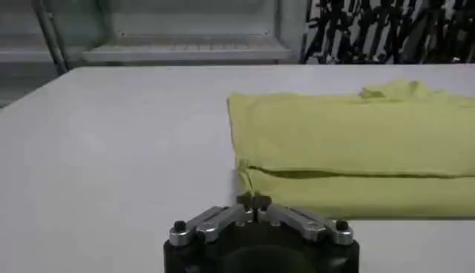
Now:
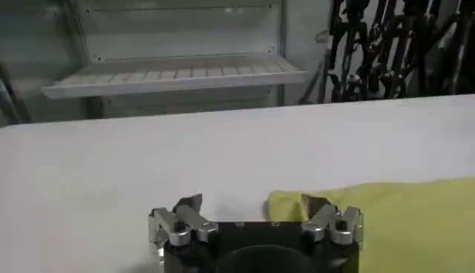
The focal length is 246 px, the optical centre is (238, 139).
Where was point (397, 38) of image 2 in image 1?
[374, 26]
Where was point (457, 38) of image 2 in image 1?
[426, 29]
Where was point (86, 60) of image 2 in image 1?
[112, 34]
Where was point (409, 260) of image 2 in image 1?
[288, 116]
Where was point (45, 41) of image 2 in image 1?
[84, 16]
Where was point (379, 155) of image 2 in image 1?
[303, 87]
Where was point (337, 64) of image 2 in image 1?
[323, 45]
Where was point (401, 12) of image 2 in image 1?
[379, 4]
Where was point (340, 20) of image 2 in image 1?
[326, 9]
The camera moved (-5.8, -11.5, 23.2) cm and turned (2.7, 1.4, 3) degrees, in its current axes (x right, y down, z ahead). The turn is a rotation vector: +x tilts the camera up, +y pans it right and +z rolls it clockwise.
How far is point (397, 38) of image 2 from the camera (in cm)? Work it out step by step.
Same point in image 1: (374, 26)
Lens distortion: small
With the camera's turn undone = (374, 26) rotated by (-2.7, -1.4, -3) degrees = (358, 35)
Shift in x = 358 - 397 = -39 px
Pixels from centre = 358 - 238 = 120 px
Depth = (focal length * move right - pixels from centre * move ahead) / shift = (246 * (-5.8) - 120 * 23.2) / (-39) = (-1426.8 - 2784) / (-39) = -4210.8 / (-39) = 108.0 cm
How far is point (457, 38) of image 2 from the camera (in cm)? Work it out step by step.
Same point in image 1: (426, 29)
Lens distortion: small
With the camera's turn undone = (426, 29) rotated by (-2.7, -1.4, -3) degrees = (408, 35)
Shift in x = 408 - 457 = -49 px
Pixels from centre = 408 - 238 = 170 px
Depth = (focal length * move right - pixels from centre * move ahead) / shift = (246 * (-5.8) - 170 * 23.2) / (-49) = (-1426.8 - 3944) / (-49) = -5370.8 / (-49) = 109.6 cm
